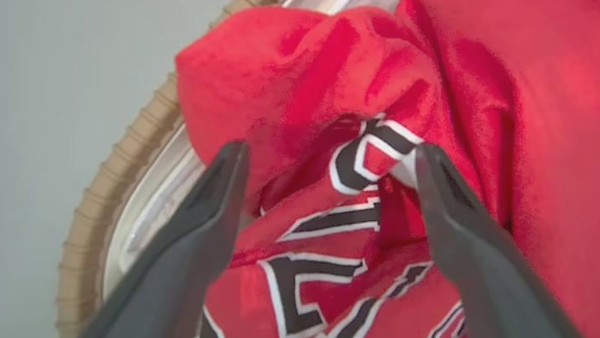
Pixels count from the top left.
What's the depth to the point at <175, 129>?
Estimated at 13.4 cm.
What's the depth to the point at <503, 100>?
Estimated at 11.7 cm.
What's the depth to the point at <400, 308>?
Estimated at 12.2 cm.
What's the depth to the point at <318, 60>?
Estimated at 10.4 cm.
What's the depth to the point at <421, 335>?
Estimated at 12.2 cm.
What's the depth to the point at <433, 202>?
Estimated at 8.7 cm.
